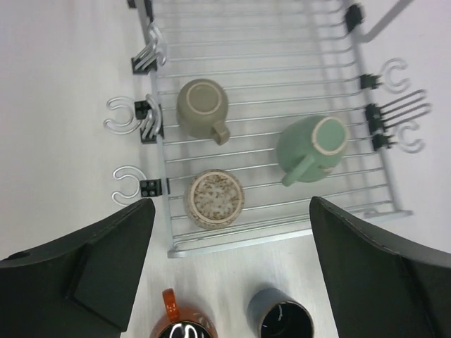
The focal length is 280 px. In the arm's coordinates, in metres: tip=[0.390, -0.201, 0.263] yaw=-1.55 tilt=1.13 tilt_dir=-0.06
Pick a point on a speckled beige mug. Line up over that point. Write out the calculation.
Speckled beige mug: pixel (215, 199)
Where the gripper would land: (207, 223)
Offset right in the image: about 0.009 m
Offset up in the image: about 0.026 m
Image right, in the arm's axes = (cos(yaw), sin(yaw)) = (cos(-1.55), sin(-1.55)) = (0.021, -1.000)
Image up, in the arm's axes = (-sin(yaw), cos(yaw)) = (1.000, 0.021)
Move = offset right * image right + offset up * image up = 0.009 * (0.021, -1.000) + 0.026 * (1.000, 0.021) = (0.026, -0.008) m
New position = tip + move = (0.390, -0.201) + (0.026, -0.008) = (0.416, -0.209) m
Distance to move = sqrt(0.026^2 + (-0.008)^2) = 0.027 m
Lined up already (within 0.02 m)? 0.027 >= 0.02, so no
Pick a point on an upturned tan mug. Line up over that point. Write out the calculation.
Upturned tan mug: pixel (202, 107)
Where the gripper would land: (207, 223)
Offset right in the image: about -0.010 m
Offset up in the image: about 0.128 m
Image right, in the arm's axes = (cos(yaw), sin(yaw)) = (cos(-1.55), sin(-1.55)) = (0.021, -1.000)
Image up, in the arm's axes = (-sin(yaw), cos(yaw)) = (1.000, 0.021)
Move = offset right * image right + offset up * image up = -0.010 * (0.021, -1.000) + 0.128 * (1.000, 0.021) = (0.128, 0.013) m
New position = tip + move = (0.390, -0.201) + (0.128, 0.013) = (0.518, -0.188) m
Distance to move = sqrt(0.128^2 + 0.013^2) = 0.129 m
Lined up already (within 0.02 m)? 0.129 >= 0.02, so no
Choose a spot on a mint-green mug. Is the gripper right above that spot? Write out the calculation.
Mint-green mug: pixel (311, 147)
Where the gripper would land: (207, 223)
Offset right in the image: about 0.117 m
Offset up in the image: about 0.086 m
Image right, in the arm's axes = (cos(yaw), sin(yaw)) = (cos(-1.55), sin(-1.55)) = (0.021, -1.000)
Image up, in the arm's axes = (-sin(yaw), cos(yaw)) = (1.000, 0.021)
Move = offset right * image right + offset up * image up = 0.117 * (0.021, -1.000) + 0.086 * (1.000, 0.021) = (0.088, -0.115) m
New position = tip + move = (0.390, -0.201) + (0.088, -0.115) = (0.478, -0.316) m
Distance to move = sqrt(0.088^2 + (-0.115)^2) = 0.145 m
Lined up (within 0.02 m)? 0.145 >= 0.02, so no
